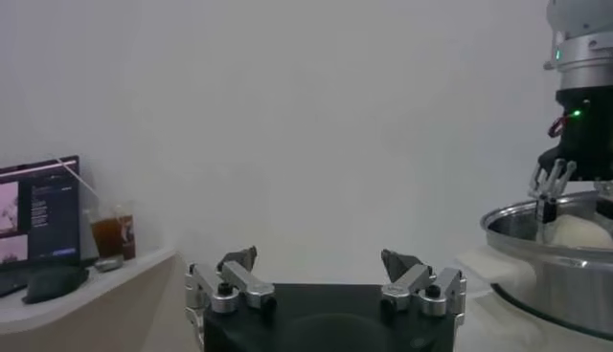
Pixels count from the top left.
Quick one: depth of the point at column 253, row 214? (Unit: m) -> about 0.736 metres
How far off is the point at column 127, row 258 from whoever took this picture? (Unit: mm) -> about 684 millimetres
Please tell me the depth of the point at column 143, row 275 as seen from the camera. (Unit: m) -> about 0.766 metres
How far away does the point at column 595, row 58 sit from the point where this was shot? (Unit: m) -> about 0.343 metres
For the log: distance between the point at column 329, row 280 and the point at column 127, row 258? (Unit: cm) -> about 44.6 centimetres
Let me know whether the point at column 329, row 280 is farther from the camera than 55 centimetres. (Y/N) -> Y
